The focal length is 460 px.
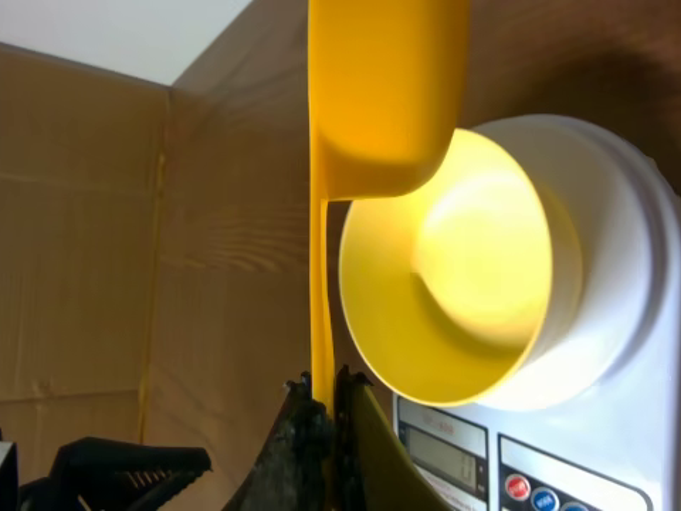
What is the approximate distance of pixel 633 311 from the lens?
182 millimetres

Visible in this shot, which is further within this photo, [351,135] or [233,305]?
[233,305]

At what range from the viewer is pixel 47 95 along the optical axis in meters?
0.774

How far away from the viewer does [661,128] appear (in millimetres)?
209

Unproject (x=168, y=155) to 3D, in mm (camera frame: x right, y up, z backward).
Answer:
(-336, 194, -874)

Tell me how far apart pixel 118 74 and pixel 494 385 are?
91.3 cm

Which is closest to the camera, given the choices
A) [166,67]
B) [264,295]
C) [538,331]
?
[538,331]

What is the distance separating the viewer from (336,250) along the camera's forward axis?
399 mm

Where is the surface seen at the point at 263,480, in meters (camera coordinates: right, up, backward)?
(-0.011, -0.031, -0.064)

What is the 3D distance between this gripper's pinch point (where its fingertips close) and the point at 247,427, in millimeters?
459

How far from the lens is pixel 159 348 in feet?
2.701

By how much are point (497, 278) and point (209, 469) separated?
20.6cm

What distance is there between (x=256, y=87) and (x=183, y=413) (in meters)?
0.487

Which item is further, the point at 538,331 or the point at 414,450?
the point at 414,450

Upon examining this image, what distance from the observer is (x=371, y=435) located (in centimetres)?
7.0

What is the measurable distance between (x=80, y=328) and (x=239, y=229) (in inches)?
17.97

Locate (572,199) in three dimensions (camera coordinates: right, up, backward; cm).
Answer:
(9.6, 2.3, -19.7)

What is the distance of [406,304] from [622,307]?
102 millimetres

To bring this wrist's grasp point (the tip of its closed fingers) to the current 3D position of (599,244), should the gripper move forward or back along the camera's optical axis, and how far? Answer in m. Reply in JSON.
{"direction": "forward", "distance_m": 0.094}

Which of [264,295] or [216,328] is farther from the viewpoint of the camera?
[216,328]

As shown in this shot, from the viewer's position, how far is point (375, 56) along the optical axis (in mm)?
102

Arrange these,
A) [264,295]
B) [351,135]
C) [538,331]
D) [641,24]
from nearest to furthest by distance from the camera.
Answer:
[351,135] < [538,331] < [641,24] < [264,295]

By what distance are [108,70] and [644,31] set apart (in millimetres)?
876

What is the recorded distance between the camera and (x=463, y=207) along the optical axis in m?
0.236

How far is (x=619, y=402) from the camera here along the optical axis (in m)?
0.194

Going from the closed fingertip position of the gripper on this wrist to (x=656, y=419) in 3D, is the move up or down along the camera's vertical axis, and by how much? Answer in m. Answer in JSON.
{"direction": "down", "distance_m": 0.029}

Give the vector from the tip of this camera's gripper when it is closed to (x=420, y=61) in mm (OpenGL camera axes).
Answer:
(24, 78, -10)
